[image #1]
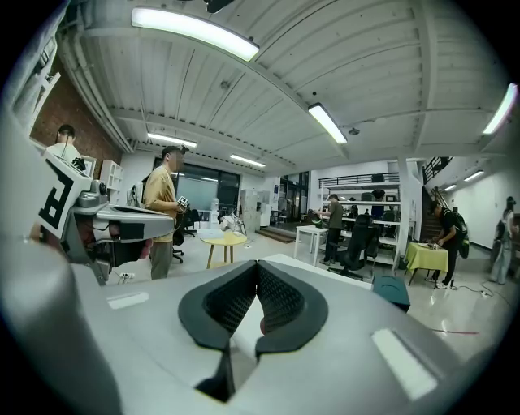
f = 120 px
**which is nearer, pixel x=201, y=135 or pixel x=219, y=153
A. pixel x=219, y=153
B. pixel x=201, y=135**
B. pixel x=201, y=135

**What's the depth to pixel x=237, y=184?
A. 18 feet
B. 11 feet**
A. 18 feet

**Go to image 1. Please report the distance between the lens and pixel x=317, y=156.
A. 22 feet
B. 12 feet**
B. 12 feet

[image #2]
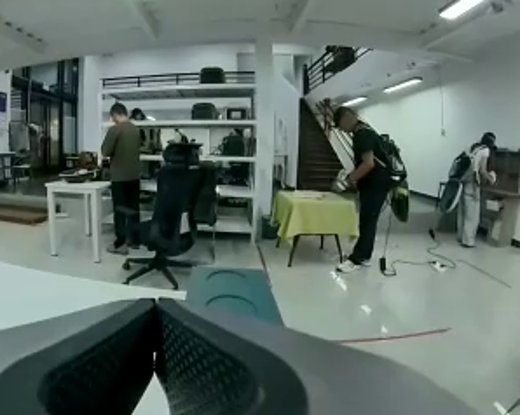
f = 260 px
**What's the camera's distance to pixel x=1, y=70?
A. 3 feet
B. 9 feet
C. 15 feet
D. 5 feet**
B. 9 feet

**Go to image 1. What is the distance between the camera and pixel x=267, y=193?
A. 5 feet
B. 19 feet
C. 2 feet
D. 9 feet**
B. 19 feet

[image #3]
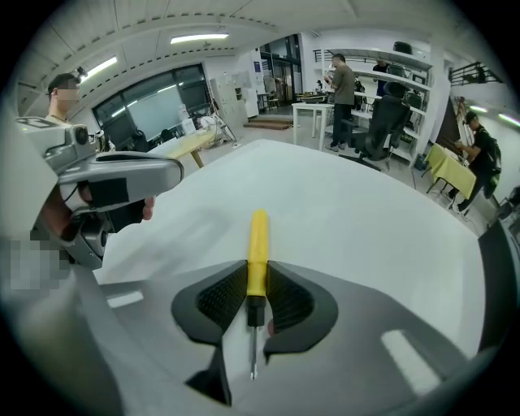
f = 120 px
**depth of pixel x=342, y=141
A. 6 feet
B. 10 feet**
A. 6 feet

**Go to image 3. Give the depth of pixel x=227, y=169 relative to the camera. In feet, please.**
1 foot

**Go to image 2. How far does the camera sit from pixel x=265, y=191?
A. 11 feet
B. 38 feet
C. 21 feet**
A. 11 feet

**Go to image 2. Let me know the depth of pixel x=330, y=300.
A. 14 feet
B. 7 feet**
B. 7 feet

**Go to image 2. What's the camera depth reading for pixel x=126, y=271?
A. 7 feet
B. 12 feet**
A. 7 feet

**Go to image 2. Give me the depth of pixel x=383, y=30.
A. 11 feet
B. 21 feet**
A. 11 feet

